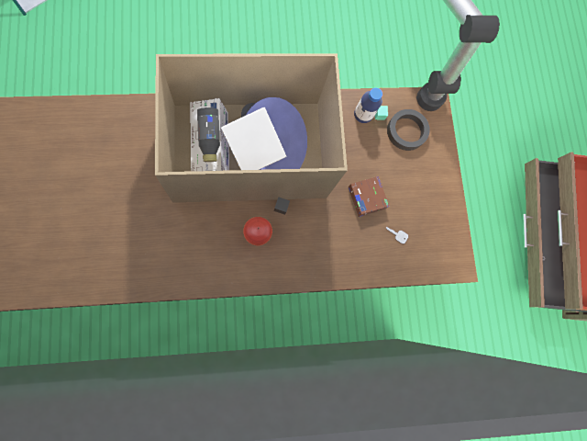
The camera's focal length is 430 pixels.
> Would you say the box at column 368, row 196 sits under 170 cm away from the camera? Yes or no?
Yes
> The bottle at column 208, row 133 closer than 120 cm to the lens? Yes or no?
Yes
> Please compute the straight-line distance between the bottle at column 208, row 133 and the box at column 368, row 196. Report lengths in centimetres. Digits only.
41.7
> Is it the point at column 227, row 157 or the point at column 212, row 351 that's closer to the camera?
point at column 227, row 157
> Give the 3D distance separating the point at column 227, row 157 and the point at column 281, row 147. Report lengths in centimetres. Digits only.
20.2
> what is distance between the point at column 211, row 200 and the point at column 235, row 111
Report lengths in centimetres. Digits only.
24.4
> How far apart are the point at column 212, row 351 and the point at column 282, row 246 in real space, point to point in centimetres? Digits only.
75.2
